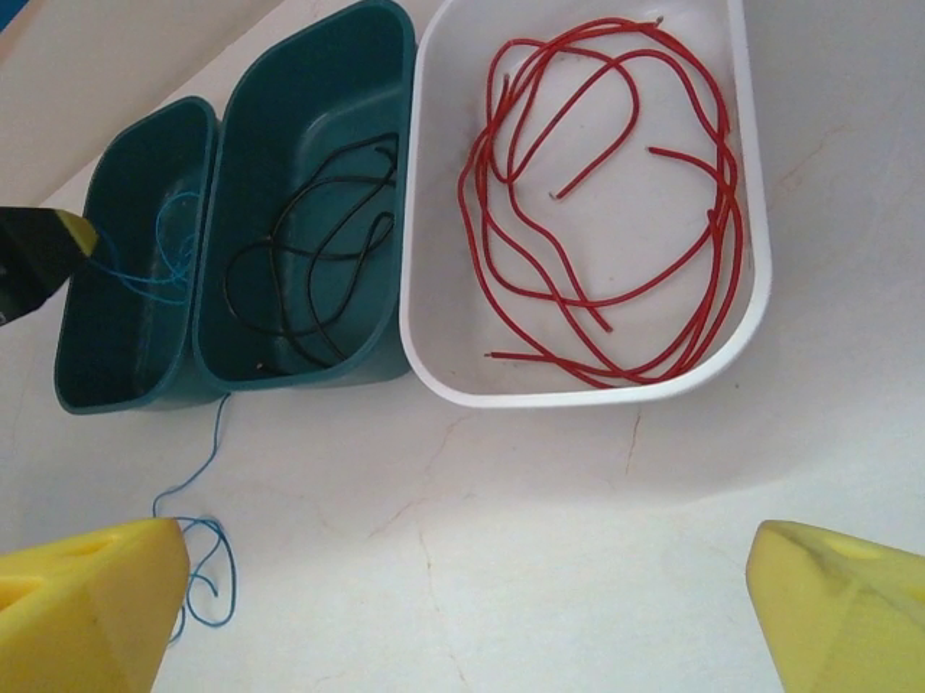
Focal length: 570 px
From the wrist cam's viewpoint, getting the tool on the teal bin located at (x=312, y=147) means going up.
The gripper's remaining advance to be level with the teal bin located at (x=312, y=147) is 15.5 inches.
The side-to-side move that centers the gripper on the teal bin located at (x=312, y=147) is 4.7 inches to the left.
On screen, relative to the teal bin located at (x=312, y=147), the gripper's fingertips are lower.
